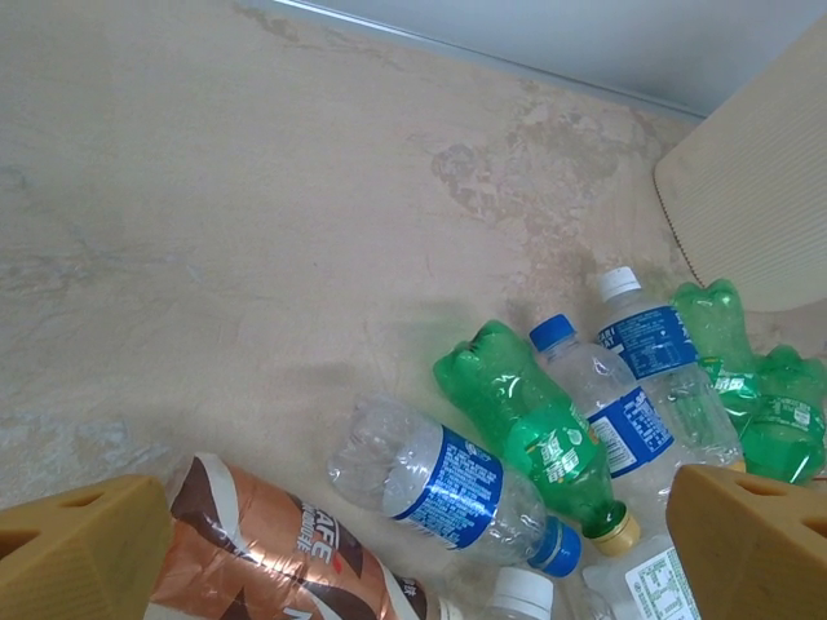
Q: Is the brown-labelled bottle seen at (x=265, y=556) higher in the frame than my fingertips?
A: no
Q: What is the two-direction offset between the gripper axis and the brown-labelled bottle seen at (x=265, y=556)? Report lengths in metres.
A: left 0.059 meters and down 0.108 meters
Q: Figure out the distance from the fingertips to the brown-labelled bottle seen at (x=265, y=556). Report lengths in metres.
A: 0.141 meters
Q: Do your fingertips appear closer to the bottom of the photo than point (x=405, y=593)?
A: no
